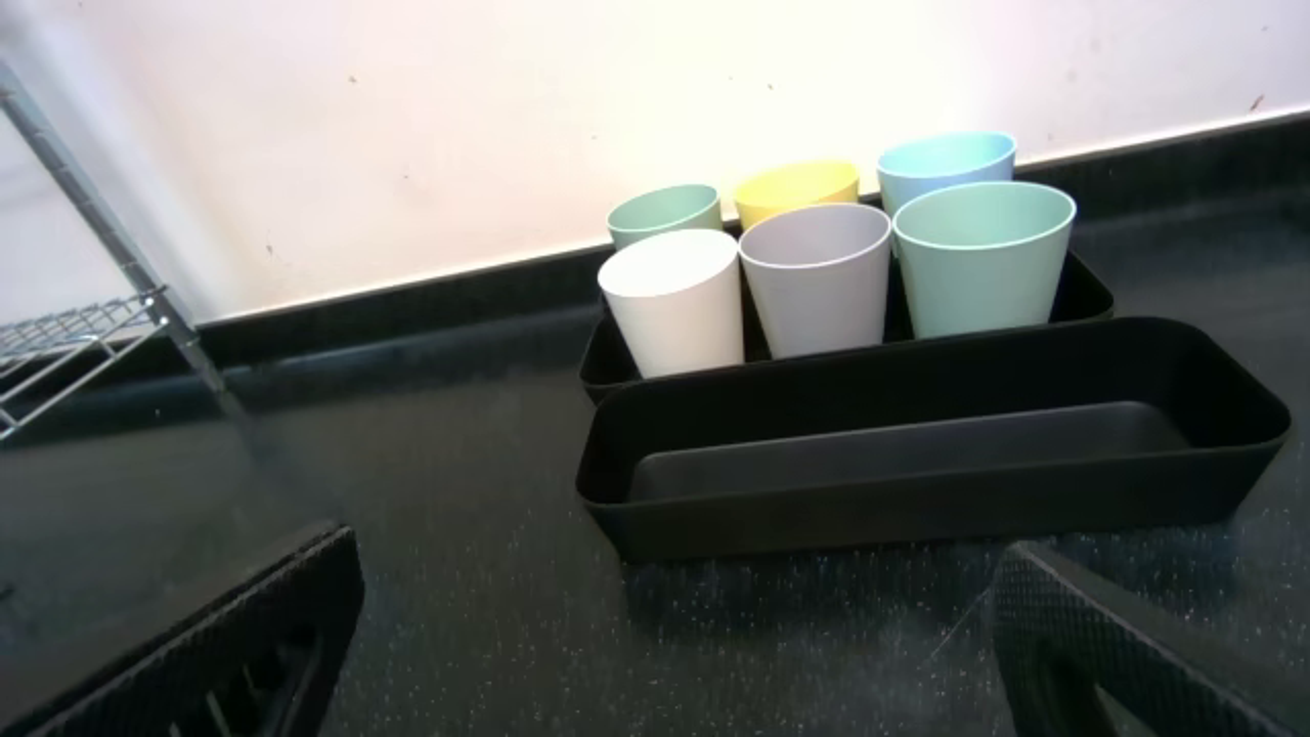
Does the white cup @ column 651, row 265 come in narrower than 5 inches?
Yes.

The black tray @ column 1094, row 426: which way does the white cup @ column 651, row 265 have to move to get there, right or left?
Right.

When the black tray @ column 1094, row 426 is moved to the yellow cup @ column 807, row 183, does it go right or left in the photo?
Left.

